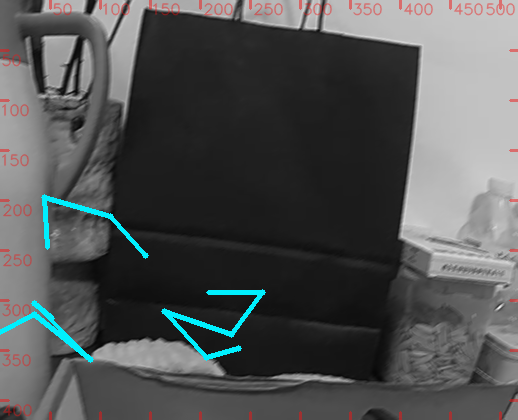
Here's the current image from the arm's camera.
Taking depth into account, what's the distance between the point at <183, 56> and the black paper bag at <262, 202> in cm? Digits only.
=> 14.5
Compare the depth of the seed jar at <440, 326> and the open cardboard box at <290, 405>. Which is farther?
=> seed jar
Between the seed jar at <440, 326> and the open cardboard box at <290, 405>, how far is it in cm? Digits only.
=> 22.1
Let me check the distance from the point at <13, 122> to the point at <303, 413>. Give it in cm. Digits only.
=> 25.6
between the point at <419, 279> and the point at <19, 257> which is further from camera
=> point at <419, 279>
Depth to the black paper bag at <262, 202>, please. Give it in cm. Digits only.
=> 43.9
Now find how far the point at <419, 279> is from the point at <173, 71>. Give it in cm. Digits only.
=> 28.2
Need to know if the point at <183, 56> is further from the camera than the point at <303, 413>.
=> Yes
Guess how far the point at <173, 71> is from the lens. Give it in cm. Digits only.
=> 42.4
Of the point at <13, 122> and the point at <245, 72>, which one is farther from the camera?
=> point at <245, 72>
